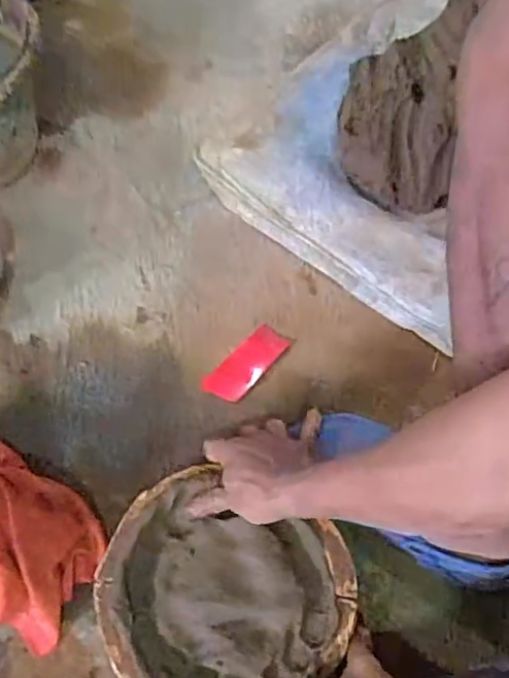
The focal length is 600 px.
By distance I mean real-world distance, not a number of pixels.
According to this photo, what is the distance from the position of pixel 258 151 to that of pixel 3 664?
686mm

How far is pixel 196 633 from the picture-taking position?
0.506 metres

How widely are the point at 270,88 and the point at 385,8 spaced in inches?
8.82

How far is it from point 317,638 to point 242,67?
30.89 inches

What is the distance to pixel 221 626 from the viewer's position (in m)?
0.507

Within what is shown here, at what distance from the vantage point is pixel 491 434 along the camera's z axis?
33.2 cm

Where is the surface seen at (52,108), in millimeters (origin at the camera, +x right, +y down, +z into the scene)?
(-292, -325, 902)

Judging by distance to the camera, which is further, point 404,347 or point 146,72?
point 146,72

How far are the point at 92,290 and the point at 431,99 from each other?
1.512 ft

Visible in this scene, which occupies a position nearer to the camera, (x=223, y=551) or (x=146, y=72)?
(x=223, y=551)

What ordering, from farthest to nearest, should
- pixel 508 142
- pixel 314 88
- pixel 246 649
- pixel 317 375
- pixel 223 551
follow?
pixel 314 88
pixel 317 375
pixel 223 551
pixel 246 649
pixel 508 142

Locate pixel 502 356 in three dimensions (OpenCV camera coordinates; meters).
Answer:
(0.168, 0.014, 0.421)

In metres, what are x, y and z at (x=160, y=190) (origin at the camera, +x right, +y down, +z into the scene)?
(-0.127, -0.194, 0.829)

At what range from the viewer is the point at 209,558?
0.540m

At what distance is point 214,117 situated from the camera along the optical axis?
881mm

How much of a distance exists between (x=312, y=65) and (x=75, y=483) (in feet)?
2.242

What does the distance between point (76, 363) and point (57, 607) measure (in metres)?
0.271

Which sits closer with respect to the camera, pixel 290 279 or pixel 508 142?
pixel 508 142

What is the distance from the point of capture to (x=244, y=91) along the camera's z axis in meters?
0.912

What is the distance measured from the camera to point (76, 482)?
0.609m

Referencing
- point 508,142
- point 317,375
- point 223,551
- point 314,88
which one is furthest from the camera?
point 314,88

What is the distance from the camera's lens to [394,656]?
1.735 ft

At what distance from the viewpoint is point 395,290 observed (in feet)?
2.433
